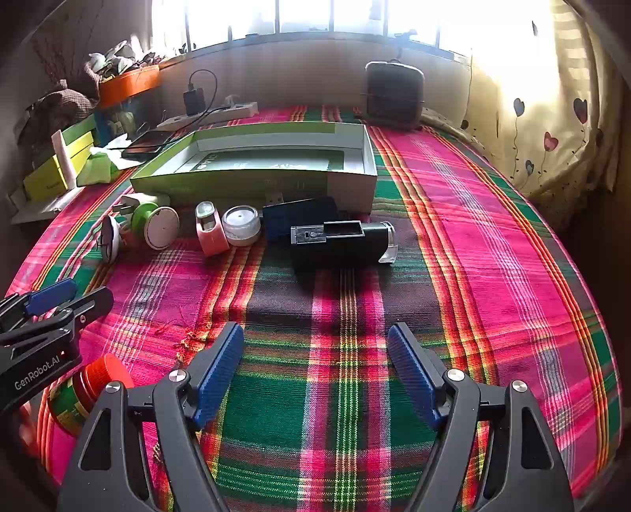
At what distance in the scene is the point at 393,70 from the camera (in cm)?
31.3

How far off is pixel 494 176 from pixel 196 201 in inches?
15.70

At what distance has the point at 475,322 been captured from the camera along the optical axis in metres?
0.123

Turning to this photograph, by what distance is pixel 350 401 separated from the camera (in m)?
0.098

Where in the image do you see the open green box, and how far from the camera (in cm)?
(252, 184), 18.5 cm

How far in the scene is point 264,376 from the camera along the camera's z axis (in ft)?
0.351

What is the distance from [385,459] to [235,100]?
679 mm

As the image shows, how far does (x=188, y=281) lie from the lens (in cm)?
14.6

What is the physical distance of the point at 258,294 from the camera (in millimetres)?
140

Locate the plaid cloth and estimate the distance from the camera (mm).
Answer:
(492, 236), 178 mm

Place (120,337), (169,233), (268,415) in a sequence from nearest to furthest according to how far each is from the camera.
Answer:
(268,415)
(120,337)
(169,233)

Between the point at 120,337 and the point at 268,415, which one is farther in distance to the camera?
the point at 120,337

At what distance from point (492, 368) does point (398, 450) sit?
0.235ft

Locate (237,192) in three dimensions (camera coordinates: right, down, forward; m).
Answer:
(-0.065, -0.061, 0.192)

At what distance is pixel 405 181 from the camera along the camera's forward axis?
0.774 ft

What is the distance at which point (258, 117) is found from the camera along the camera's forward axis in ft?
1.462

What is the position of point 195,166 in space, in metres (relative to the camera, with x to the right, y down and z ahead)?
(-0.153, -0.127, 0.268)

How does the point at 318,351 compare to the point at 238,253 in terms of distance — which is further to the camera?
the point at 238,253

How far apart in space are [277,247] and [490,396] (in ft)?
0.496
